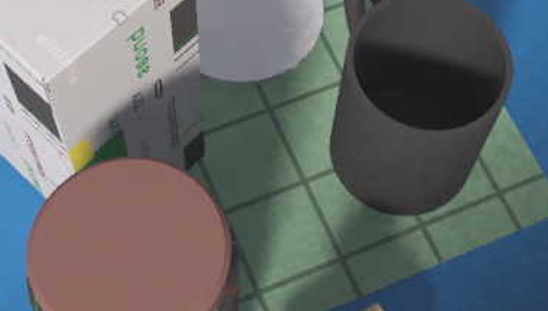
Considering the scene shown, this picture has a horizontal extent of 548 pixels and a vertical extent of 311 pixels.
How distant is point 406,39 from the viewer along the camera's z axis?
485 millimetres

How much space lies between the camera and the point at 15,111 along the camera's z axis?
41.2cm

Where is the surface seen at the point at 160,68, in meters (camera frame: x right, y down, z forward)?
(-0.043, -0.033, 0.405)

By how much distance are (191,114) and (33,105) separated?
9.6 cm

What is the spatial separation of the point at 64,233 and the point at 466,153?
18.5cm

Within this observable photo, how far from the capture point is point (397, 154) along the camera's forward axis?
445 millimetres

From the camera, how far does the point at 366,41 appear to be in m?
0.47

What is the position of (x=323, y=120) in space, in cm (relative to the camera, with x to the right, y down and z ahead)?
(2.4, -1.7, 52.3)

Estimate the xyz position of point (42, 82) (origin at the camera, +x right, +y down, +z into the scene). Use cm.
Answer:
(-7.5, -2.4, 34.7)

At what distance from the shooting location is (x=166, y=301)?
13.24 inches

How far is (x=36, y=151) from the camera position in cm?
43.8

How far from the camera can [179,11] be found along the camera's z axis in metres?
0.39

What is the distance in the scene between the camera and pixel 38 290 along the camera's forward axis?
337 millimetres

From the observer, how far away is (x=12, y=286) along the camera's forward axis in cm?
48.4
